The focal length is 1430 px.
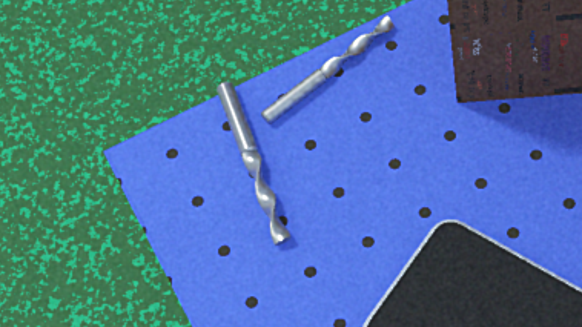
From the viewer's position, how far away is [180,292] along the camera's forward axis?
0.637 metres

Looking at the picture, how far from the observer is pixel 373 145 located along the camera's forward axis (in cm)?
65.8

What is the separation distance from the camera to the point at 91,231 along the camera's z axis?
1.555m

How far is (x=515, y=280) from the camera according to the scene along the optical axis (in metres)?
0.606
